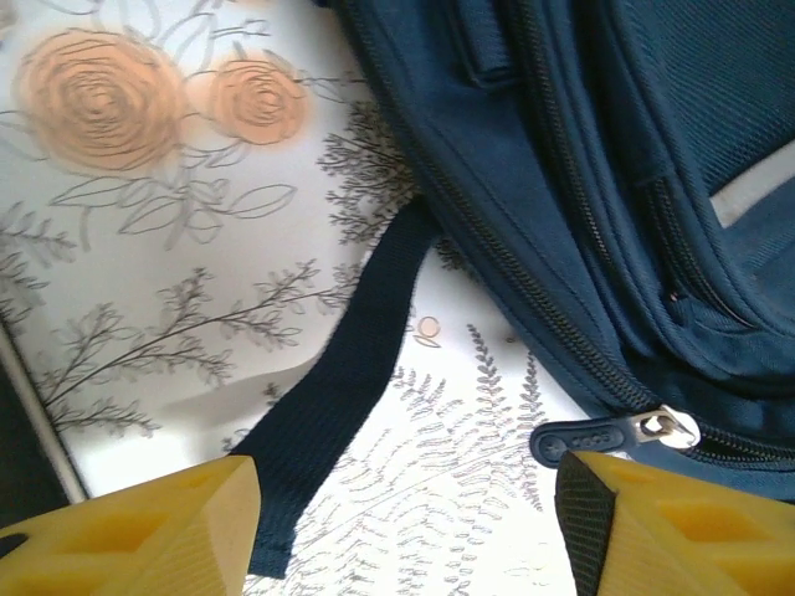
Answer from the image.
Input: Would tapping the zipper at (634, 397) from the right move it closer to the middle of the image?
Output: yes
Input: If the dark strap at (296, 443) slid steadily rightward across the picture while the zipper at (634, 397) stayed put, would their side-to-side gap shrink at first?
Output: yes
